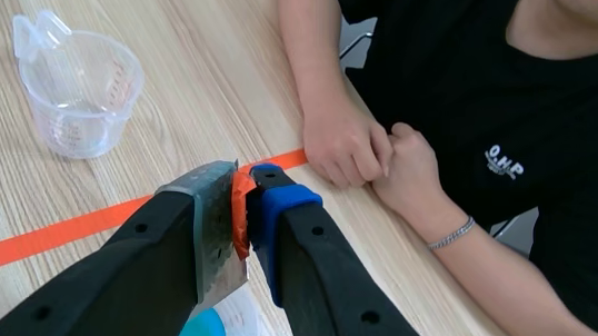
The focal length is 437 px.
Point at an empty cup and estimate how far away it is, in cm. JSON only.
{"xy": [81, 89], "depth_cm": 42.1}
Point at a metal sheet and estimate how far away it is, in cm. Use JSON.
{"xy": [213, 230], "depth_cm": 11.3}
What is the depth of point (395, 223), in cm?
55.0
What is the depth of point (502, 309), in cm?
52.1
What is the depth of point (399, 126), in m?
0.563
